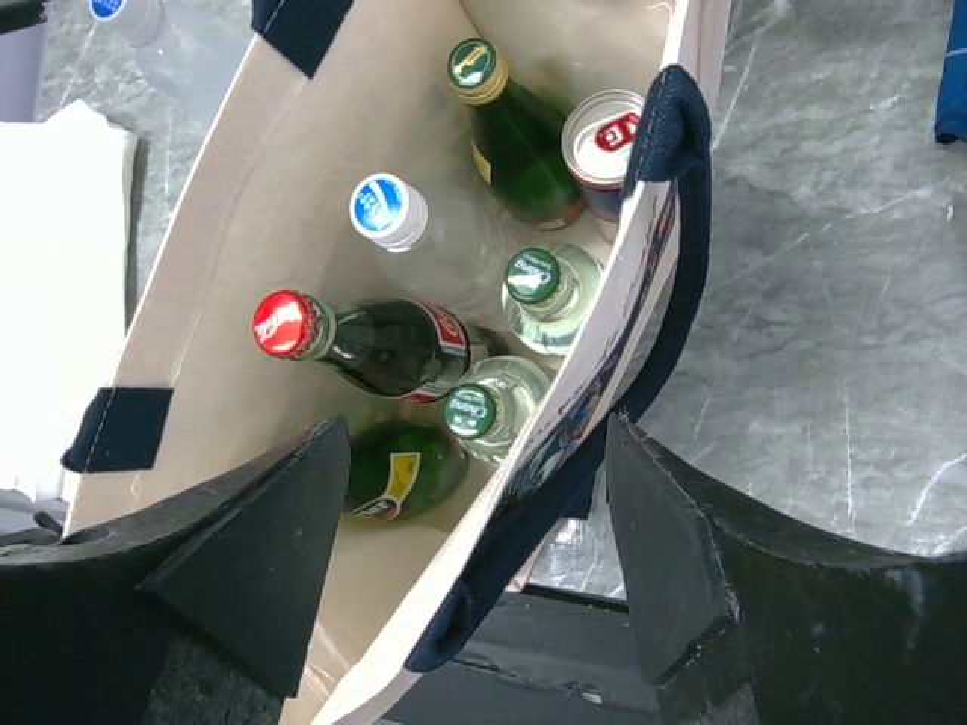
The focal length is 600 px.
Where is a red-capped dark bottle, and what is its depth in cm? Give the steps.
Position in the image: (398, 348)
Edge pixels: (370, 391), (385, 300)
Apparent span = √((385 - 370)² + (391 - 300)²) = 92 px
True span ≈ 4.7 cm
Distance = focal length × true span / apparent span = 600 × 4.7 / 92 = 30.7 cm
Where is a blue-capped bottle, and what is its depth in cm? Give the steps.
Position in the image: (441, 248)
Edge pixels: (414, 297), (457, 189)
Apparent span = √((457 - 414)² + (297 - 189)²) = 116 px
True span ≈ 6.1 cm
Distance = focal length × true span / apparent span = 600 × 6.1 / 116 = 31.6 cm
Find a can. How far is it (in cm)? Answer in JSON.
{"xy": [599, 132], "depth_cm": 31.5}
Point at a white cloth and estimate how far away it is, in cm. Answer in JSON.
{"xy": [68, 165], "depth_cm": 57.8}
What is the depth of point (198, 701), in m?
0.078
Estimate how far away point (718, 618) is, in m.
0.072
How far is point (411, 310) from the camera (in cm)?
31.4
